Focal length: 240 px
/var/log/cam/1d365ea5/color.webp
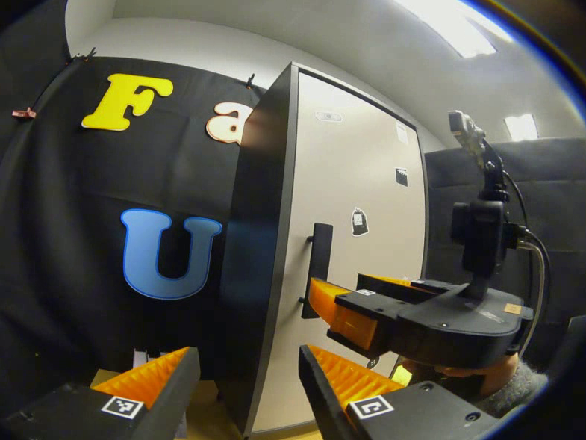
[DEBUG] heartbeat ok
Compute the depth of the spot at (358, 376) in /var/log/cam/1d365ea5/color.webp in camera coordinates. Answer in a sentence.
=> The spot at (358, 376) in /var/log/cam/1d365ea5/color.webp is at a depth of 98 millimeters.
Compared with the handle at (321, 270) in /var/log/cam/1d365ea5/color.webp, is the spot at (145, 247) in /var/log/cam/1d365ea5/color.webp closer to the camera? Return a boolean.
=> False
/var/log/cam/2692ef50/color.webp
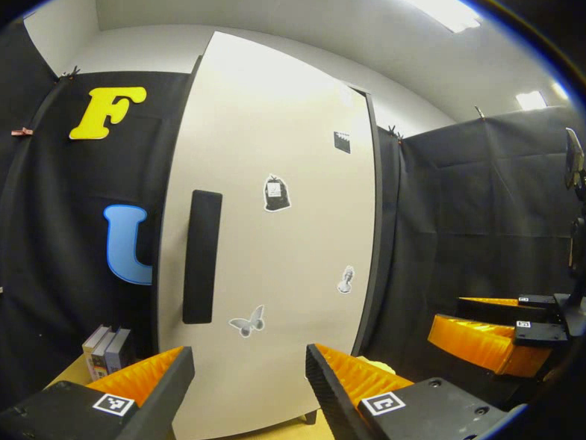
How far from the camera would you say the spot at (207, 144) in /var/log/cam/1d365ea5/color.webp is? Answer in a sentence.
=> The depth of the spot at (207, 144) in /var/log/cam/1d365ea5/color.webp is 779 millimeters.
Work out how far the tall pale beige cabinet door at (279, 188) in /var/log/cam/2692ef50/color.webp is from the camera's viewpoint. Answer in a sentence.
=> The range from the camera to the tall pale beige cabinet door at (279, 188) in /var/log/cam/2692ef50/color.webp is 325 millimeters.
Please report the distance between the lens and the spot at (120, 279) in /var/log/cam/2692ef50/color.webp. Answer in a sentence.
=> The range from the camera to the spot at (120, 279) in /var/log/cam/2692ef50/color.webp is 610 millimeters.
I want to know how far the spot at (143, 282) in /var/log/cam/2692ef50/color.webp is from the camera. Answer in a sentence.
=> Relative to the camera, the spot at (143, 282) in /var/log/cam/2692ef50/color.webp sits at a depth of 643 millimeters.
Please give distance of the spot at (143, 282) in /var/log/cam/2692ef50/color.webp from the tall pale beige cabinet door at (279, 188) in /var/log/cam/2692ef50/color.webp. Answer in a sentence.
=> The actual distance between the spot at (143, 282) in /var/log/cam/2692ef50/color.webp and the tall pale beige cabinet door at (279, 188) in /var/log/cam/2692ef50/color.webp is close to 627 millimeters.
